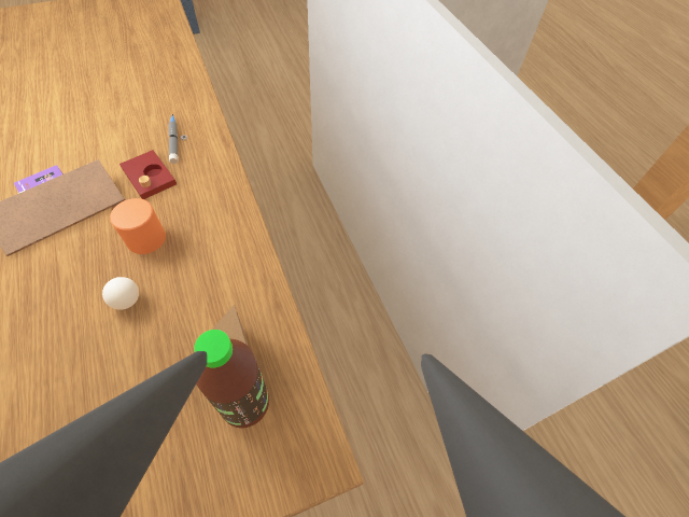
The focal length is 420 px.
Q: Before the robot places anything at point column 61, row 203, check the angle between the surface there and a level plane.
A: 27 degrees.
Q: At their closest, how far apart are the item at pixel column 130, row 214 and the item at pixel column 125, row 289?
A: 5.5 centimeters.
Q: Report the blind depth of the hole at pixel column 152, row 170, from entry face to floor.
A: 1.1 centimeters.
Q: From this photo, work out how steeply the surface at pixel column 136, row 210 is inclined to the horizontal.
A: 0 degrees.
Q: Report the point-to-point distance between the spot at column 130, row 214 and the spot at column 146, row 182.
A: 10.7 centimeters.
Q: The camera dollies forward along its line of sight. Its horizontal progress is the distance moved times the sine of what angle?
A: 34 degrees.
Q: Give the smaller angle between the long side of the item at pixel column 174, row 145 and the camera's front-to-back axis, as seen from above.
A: 16 degrees.
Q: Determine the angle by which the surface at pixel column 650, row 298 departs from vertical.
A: 0 degrees.
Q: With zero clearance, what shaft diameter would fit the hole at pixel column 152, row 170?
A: 2.9 centimeters.
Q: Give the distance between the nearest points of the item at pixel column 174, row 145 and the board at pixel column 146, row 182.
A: 1.1 centimeters.
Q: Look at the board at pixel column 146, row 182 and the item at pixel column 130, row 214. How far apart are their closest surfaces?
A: 5.3 centimeters.
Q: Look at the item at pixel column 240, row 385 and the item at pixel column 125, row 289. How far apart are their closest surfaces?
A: 17.1 centimeters.
